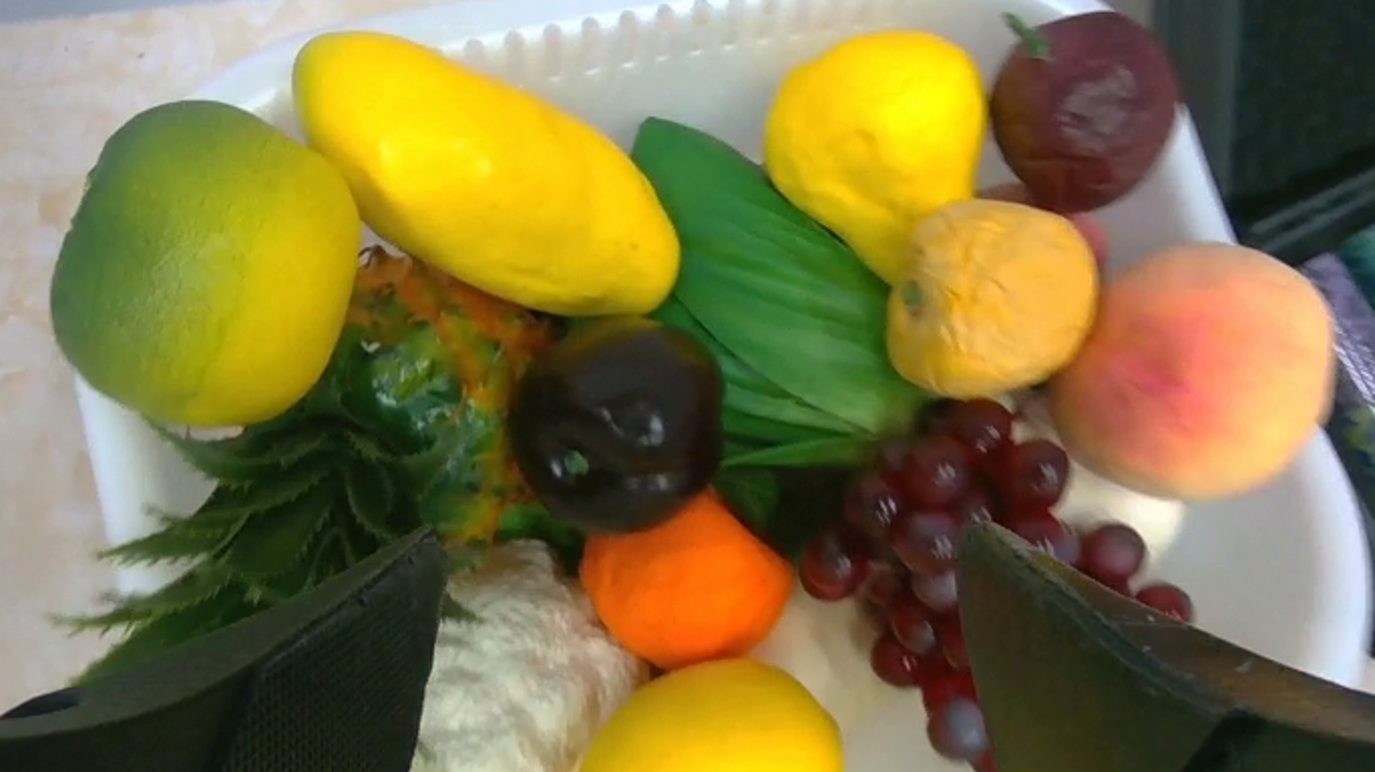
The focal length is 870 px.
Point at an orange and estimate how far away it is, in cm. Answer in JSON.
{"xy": [688, 582], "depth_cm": 27.2}
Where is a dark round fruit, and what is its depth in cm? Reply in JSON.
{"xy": [1032, 469], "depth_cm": 24.8}
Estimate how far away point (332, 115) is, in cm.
21.3
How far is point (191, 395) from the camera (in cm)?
18.5
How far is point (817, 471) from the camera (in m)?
0.305
